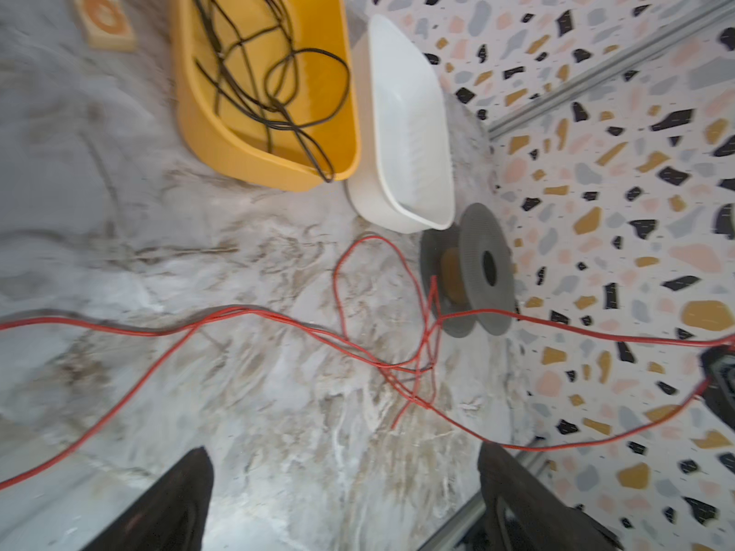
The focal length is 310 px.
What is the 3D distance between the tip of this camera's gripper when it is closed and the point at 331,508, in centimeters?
25.7

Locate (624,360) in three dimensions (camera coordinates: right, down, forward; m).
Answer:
(0.531, 0.167, 0.675)

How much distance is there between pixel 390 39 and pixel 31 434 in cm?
51.1

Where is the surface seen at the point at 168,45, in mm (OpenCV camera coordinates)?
(-168, -180, 258)

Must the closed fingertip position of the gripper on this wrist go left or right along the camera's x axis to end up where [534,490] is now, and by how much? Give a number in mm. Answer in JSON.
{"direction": "right", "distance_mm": 47}

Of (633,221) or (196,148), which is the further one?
(633,221)

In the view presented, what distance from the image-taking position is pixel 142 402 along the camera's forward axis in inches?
7.81

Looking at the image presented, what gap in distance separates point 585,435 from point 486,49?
0.780m

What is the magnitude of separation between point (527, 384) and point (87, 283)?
86.2cm

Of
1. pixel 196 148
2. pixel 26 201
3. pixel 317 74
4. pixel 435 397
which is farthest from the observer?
pixel 435 397

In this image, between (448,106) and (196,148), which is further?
(448,106)

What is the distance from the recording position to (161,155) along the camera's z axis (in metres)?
0.237

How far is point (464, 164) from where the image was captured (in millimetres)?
675

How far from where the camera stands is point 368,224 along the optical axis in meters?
0.409

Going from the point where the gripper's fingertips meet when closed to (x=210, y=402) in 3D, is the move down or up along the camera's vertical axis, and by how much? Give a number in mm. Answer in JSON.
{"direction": "down", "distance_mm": 37}

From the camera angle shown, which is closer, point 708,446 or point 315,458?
point 315,458

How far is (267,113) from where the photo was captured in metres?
0.315

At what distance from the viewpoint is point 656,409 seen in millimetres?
640

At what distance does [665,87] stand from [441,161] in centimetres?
54.2

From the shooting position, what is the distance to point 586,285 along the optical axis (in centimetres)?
72.4

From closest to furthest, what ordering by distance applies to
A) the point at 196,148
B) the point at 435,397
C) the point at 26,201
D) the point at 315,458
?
the point at 26,201
the point at 196,148
the point at 315,458
the point at 435,397

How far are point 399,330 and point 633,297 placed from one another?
1.851 feet

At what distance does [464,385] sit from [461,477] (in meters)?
0.127

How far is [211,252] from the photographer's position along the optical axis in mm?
252

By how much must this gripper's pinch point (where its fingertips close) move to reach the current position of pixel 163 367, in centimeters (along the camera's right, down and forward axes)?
(-14.1, 0.7, 12.0)

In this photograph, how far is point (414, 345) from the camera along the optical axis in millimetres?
435

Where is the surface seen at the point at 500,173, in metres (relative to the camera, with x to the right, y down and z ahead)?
(0.346, -0.249, 0.855)
